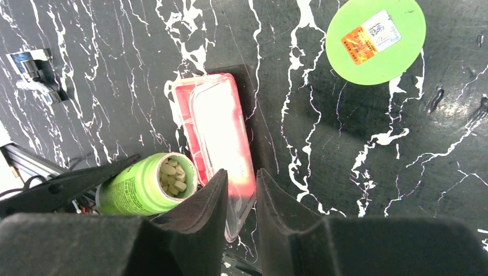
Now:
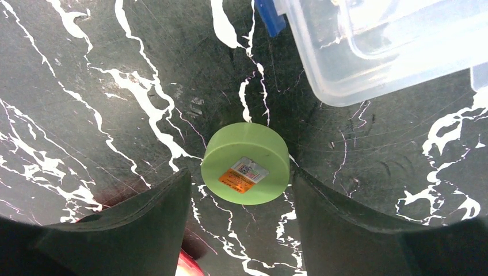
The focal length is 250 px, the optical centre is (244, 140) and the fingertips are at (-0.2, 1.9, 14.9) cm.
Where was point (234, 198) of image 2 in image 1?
[345, 69]
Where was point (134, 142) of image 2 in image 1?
[272, 1]
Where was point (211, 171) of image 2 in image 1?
[340, 26]
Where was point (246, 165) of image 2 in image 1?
[380, 23]
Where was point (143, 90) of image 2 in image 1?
out of view
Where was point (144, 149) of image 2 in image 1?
[277, 11]
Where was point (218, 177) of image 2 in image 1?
[342, 37]
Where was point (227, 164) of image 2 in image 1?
[360, 18]
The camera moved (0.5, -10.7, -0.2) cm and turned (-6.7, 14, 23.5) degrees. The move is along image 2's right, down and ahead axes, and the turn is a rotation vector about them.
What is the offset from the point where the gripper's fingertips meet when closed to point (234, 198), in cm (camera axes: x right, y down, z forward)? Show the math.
In image 1: (345, 69)
Lens distortion: small
Corrected for the turn = (345, 69) rotated by (6.7, -14, -23.5) degrees = (242, 19)
Parallax in y = 19 - 198 = -179 px
Pixels from centre = 19 - 140 = -121 px
Depth = (focal length * move down - pixels from centre * move ahead) / parallax = (250 * (-10.7) - (-121) * (-0.2)) / (-179) = (-2675 - 24.2) / (-179) = -2699.2 / (-179) = 15.1 cm
Right of the camera = (x - centre x) * depth / focal length = (234 - 244) * 15.1 / 250 = -0.6 cm
Down from the camera = (y - centre y) * depth / focal length = (198 - 140) * 15.1 / 250 = 3.5 cm
From the fingertips = (right, down, depth) - fingertips = (-0.6, 3.5, 15.1) - (-0.2, 1.9, 14.9) = (-0.4, 1.6, 0.2) cm
Would closing now pinch that exact spot? maybe
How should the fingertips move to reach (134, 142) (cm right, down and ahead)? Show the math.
In image 1: (272, 1)
Lens distortion: small
Corrected for the turn = (272, 1) rotated by (6.7, -14, -23.5) degrees = (141, -31)
Parallax in y = -31 - 142 = -173 px
Pixels from centre = -31 - 140 = -171 px
Depth = (focal length * move down - pixels from centre * move ahead) / parallax = (250 * (-10.7) - (-171) * (-0.2)) / (-173) = (-2675 - 34.2) / (-173) = -2709.2 / (-173) = 15.7 cm
Right of the camera = (x - centre x) * depth / focal length = (134 - 244) * 15.7 / 250 = -6.9 cm
Down from the camera = (y - centre y) * depth / focal length = (142 - 140) * 15.7 / 250 = 0.1 cm
From the fingertips = (right, down, depth) - fingertips = (-6.9, 0.1, 15.7) - (-0.2, 1.9, 14.9) = (-6.7, -1.8, 0.8) cm
Would closing now pinch that exact spot? no
